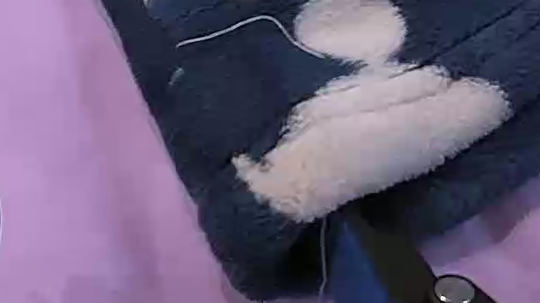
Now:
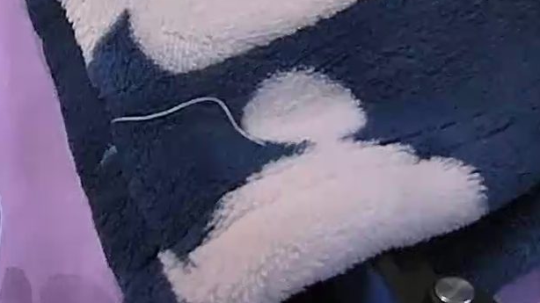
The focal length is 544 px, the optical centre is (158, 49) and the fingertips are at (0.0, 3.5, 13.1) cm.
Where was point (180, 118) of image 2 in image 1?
[239, 34]
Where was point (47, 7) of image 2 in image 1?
out of view
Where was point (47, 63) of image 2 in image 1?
[105, 9]
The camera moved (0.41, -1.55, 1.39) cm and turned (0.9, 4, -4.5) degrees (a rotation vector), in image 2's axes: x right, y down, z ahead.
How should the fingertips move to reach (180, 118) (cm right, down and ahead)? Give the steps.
Match in image 1: (239, 34)
Lens distortion: small
With the camera's turn undone = (239, 34) rotated by (-0.9, -4, 4.5) degrees = (201, 47)
Shift in y = 47 - 118 = -71 px
Pixels from centre = 47 - 49 = -2 px
Depth = (focal length · move down - pixels from centre · move ahead) / shift = (544 · (-1.55) - (-2) · 1.39) / (-71) = (-843.2 - (-2.78)) / (-71) = -840.42 / (-71) = 11.8 cm
Right of the camera = (x - centre x) · depth / focal length = (180 - 158) · 11.8 / 544 = 0.5 cm
Down from the camera = (y - centre y) · depth / focal length = (118 - 49) · 11.8 / 544 = 1.5 cm
Offset = (right, down, depth) - fingertips = (0.5, 1.5, 11.8) - (0.0, 3.5, 13.1) = (0.5, -2.0, -1.3) cm
Is that point where the fingertips would close? no
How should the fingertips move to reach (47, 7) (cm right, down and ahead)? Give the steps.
Match in image 1: out of view, so can't triangulate
Depth ≈ 15.8 cm
Right of the camera = (x - centre x) · depth / focal length = (47 - 158) · 15.8 / 544 = -3.2 cm
Down from the camera = (y - centre y) · depth / focal length = (7 - 49) · 15.8 / 544 = -1.2 cm
Offset = (right, down, depth) - fingertips = (-3.2, -1.2, 15.8) - (0.0, 3.5, 13.1) = (-3.2, -4.7, 2.7) cm
Is that point where the fingertips would close? no
